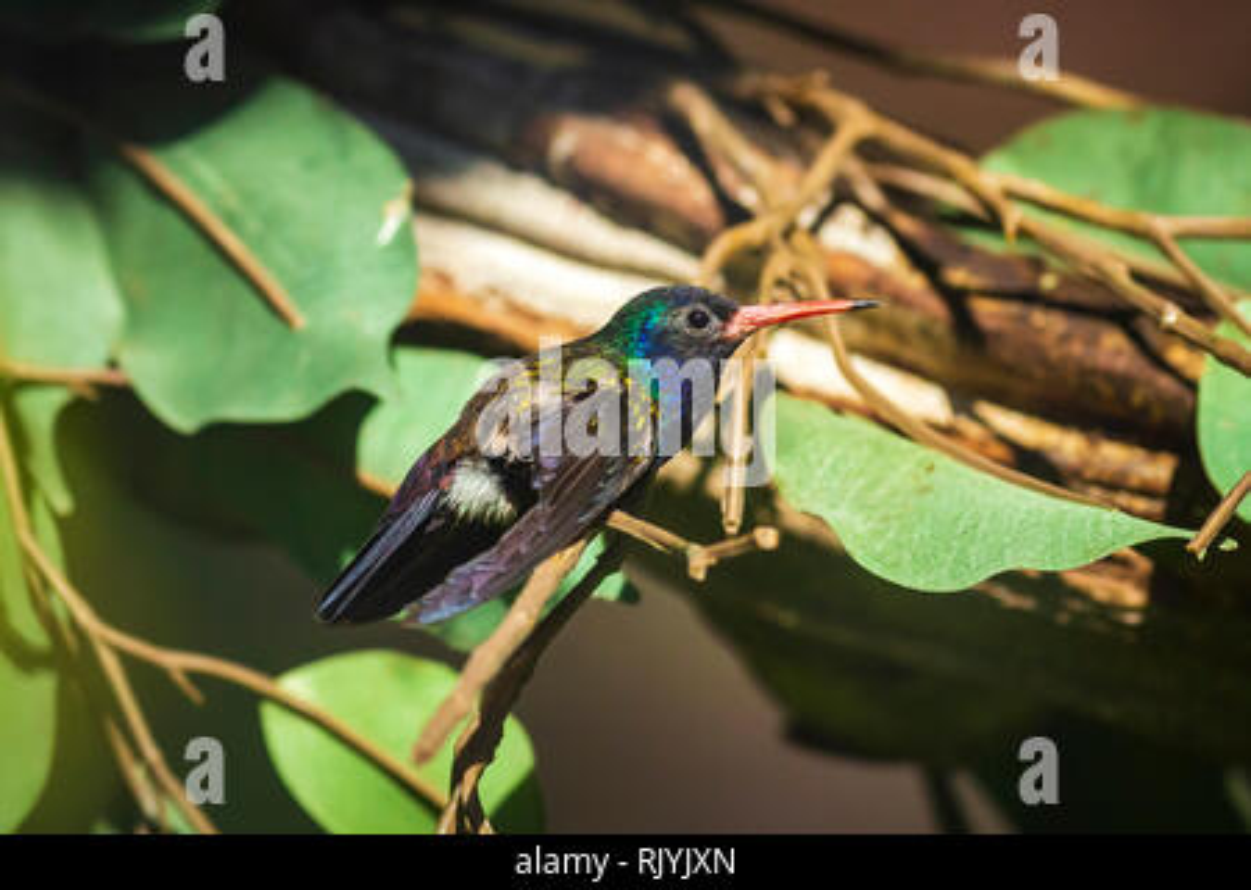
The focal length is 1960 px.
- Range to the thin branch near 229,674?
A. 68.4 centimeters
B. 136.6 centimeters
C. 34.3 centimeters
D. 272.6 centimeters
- C
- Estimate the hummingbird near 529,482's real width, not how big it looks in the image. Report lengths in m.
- 0.025 meters
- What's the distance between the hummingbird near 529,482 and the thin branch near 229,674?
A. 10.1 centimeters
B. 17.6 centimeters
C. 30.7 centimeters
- A
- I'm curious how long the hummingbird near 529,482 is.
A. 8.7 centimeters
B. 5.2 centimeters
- A
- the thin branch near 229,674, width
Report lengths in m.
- 0.003 meters
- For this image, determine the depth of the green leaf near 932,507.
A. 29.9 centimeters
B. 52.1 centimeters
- A
